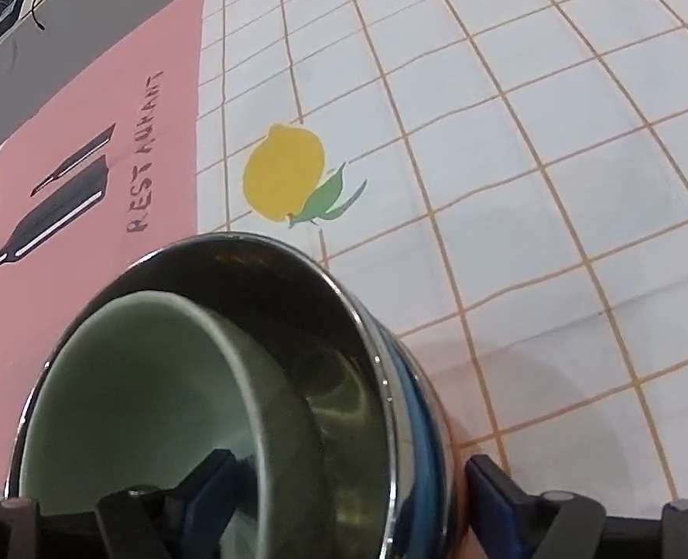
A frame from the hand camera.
So which is further, pixel (186,135) or pixel (655,181)?
=> Pixel (186,135)
How far off is pixel (15,111) from whoever took this picture?
=> 150.5 centimeters
Tell me if pixel (142,282) is beyond 9.4 centimeters from the camera. (Y/N)
=> Y
Pixel (621,372) or pixel (454,308), farther from camera?
=> Pixel (454,308)
Any idea how far pixel (655,181) is from pixel (621,372)?
=> 7.7 centimeters
